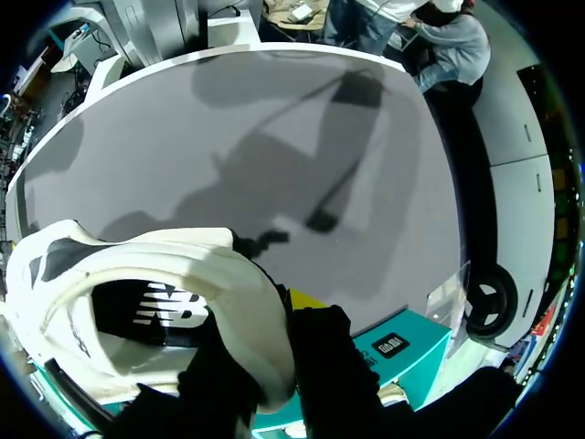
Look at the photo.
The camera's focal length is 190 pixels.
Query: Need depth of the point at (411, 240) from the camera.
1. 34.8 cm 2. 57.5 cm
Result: 1. 34.8 cm
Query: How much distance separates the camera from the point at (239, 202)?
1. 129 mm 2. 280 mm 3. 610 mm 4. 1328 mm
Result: 2. 280 mm
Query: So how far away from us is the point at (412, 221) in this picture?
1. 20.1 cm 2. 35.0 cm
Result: 2. 35.0 cm
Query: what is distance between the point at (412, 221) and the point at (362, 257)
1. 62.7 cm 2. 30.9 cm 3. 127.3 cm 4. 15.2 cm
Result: 4. 15.2 cm
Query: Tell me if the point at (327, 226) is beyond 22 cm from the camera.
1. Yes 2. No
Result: 1. Yes
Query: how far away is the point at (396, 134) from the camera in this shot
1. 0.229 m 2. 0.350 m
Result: 2. 0.350 m
